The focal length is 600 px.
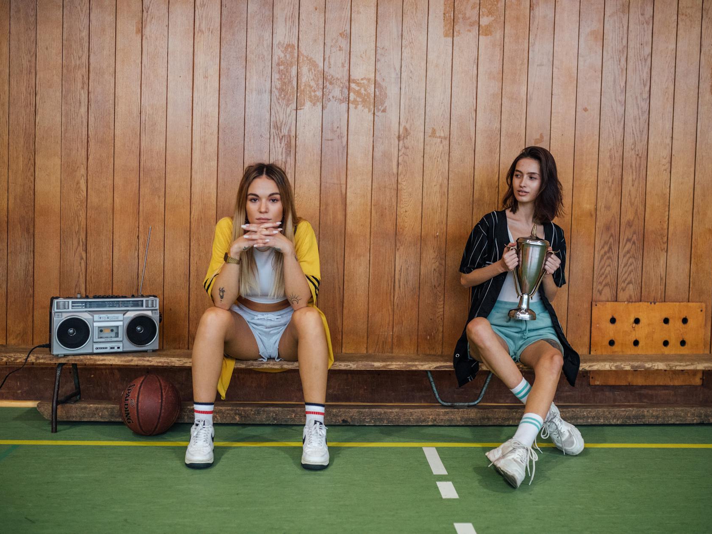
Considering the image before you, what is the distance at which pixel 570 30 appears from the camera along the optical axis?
3178 mm

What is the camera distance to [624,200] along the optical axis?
128 inches

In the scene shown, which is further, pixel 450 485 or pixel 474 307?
pixel 474 307

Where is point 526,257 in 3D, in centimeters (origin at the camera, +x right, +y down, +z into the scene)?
(72, -4, 250)

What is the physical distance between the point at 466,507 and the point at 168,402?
1.36 m

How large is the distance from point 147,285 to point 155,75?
110 cm

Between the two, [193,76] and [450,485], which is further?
[193,76]

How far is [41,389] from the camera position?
3200 millimetres

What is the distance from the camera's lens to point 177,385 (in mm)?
3202

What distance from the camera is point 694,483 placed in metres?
2.24

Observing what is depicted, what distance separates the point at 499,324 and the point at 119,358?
1.73 meters

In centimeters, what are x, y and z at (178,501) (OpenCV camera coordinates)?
(-60, 79, 202)

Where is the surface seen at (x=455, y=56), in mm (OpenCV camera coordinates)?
(527, -1113, 3158)

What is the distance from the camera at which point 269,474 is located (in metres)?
2.27

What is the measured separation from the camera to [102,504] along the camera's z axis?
78.4 inches

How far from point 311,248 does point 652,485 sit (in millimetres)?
1640

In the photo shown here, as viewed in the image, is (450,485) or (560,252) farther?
(560,252)

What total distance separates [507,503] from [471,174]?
174 centimetres

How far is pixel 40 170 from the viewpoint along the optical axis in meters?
3.14

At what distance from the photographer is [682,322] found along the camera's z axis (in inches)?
129

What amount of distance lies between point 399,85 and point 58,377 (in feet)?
7.18
